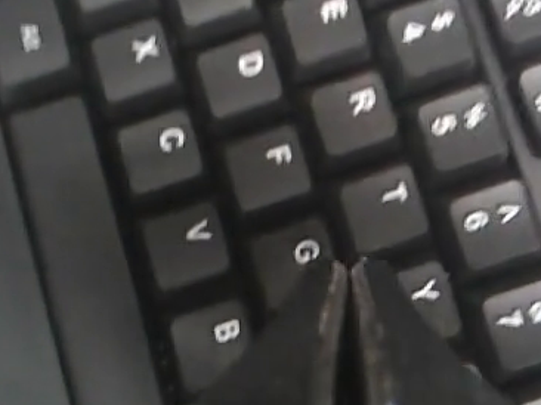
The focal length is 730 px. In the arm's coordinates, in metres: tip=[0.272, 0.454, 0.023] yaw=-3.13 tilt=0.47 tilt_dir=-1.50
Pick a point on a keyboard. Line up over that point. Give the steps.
Keyboard: pixel (223, 58)
Where the gripper would land: (347, 335)
Gap right in the image: about -0.025 m
Gap up in the image: about 0.053 m
Image right, in the arm's axes = (cos(yaw), sin(yaw)) = (cos(-3.13), sin(-3.13)) = (-1.000, -0.012)
Image up, in the arm's axes = (-sin(yaw), cos(yaw)) = (0.012, -1.000)
Move = gap right * image right + gap up * image up = -0.025 * (-1.000, -0.012) + 0.053 * (0.012, -1.000) = (0.026, -0.053) m
Target = tip + move = (0.272, 0.454) + (0.026, -0.053) = (0.298, 0.401) m
Distance to move = sqrt(0.026^2 + (-0.053)^2) = 0.059 m
Already lined up (within 0.02 m)? 0.059 >= 0.02, so no
